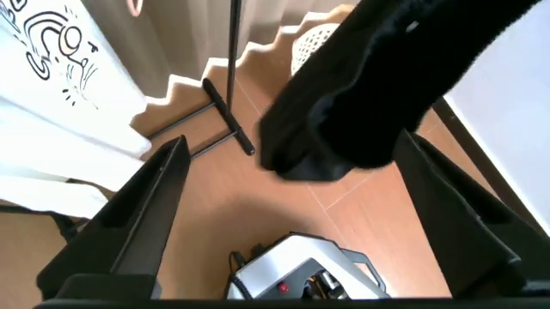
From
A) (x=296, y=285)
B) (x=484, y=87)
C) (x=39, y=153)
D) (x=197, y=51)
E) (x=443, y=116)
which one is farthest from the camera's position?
(x=443, y=116)

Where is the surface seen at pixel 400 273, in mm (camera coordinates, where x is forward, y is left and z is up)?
(1241, -576, -529)

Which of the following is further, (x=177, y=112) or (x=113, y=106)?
(x=177, y=112)

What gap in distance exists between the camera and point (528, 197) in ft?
4.137

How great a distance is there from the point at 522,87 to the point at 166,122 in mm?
1456

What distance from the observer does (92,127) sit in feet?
1.664

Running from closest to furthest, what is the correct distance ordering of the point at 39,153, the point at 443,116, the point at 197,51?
1. the point at 39,153
2. the point at 197,51
3. the point at 443,116

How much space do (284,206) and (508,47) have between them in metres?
1.079

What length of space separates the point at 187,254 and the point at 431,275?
1.082m

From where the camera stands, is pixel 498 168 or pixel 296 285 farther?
pixel 498 168

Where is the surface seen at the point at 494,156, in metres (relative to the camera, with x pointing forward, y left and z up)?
(1.320, -1.061, -0.009)

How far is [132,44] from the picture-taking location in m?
0.790

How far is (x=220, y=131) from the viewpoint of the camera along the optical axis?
4.114 feet

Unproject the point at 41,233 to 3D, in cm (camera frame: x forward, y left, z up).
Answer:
(105.4, 86.6, -29.6)

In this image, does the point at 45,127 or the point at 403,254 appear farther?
the point at 403,254

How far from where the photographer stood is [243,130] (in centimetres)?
127.3

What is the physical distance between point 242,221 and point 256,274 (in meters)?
0.312

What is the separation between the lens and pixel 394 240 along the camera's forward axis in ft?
4.181

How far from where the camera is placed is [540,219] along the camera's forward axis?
1.266m

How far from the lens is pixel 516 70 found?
3.551 feet

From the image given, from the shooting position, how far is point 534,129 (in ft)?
3.696

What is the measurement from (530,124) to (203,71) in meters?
1.385

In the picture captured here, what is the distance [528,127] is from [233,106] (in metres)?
1.245
